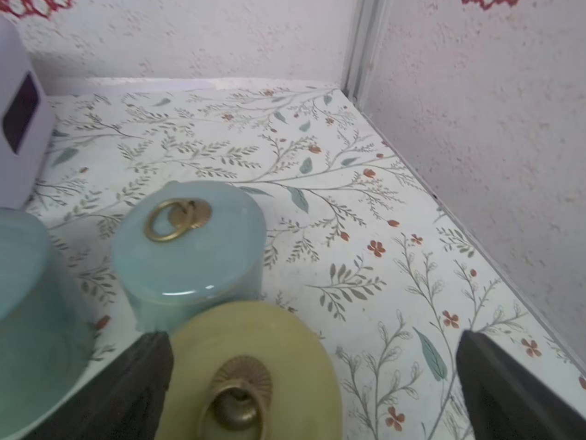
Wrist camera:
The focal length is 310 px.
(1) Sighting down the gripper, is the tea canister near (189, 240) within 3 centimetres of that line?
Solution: No.
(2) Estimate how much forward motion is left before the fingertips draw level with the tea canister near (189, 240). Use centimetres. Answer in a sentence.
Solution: Projected onto the approach axis, the distance from the fingertips to the tea canister near (189, 240) comes to 6.4 centimetres.
